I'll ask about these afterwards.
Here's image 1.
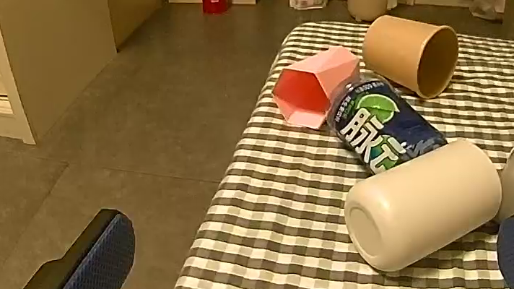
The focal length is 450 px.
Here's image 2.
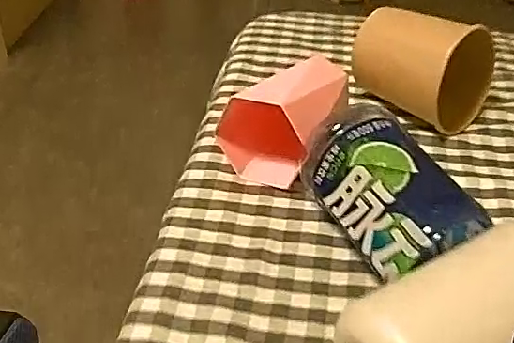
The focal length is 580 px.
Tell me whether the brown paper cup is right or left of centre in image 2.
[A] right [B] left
[A] right
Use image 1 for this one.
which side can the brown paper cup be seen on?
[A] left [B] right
[B] right
